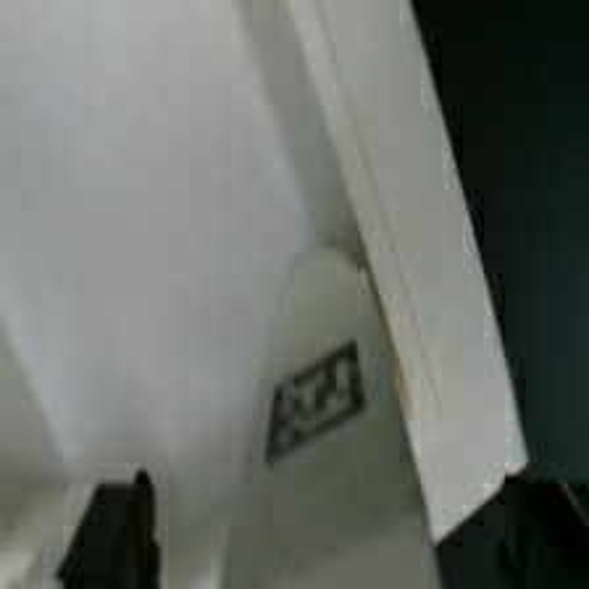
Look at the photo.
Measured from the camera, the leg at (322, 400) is 9.6 cm away.
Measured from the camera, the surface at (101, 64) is 13.9 cm away.
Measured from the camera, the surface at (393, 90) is 11.2 cm away.
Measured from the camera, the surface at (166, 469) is 16.0 cm away.
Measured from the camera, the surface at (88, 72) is 13.9 cm away.
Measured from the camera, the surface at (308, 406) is 9.8 cm away.
